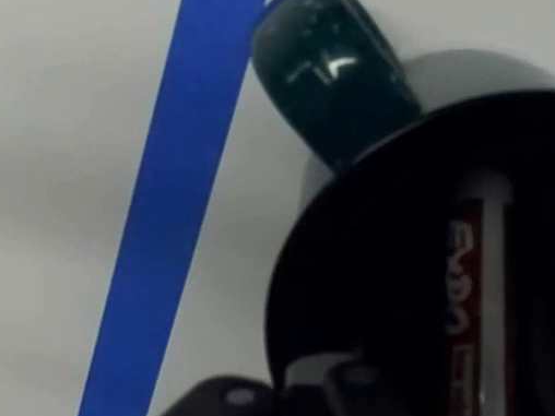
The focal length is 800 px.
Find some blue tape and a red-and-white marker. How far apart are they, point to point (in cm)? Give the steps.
Blue tape: at (157, 206), depth ≈ 25.6 cm
Red-and-white marker: at (477, 290), depth ≈ 19.0 cm
Gap in the image plane ≈ 9.1 cm
Depth gap = 25.6 - 19.0 = 6.6 cm
Total distance = sqrt(gap in the image plane^2 + depth gap^2) = sqrt(9.1^2 + 6.6^2) = 11.2 cm
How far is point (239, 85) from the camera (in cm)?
24.2
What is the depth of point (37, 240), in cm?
26.2
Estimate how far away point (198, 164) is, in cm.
25.1
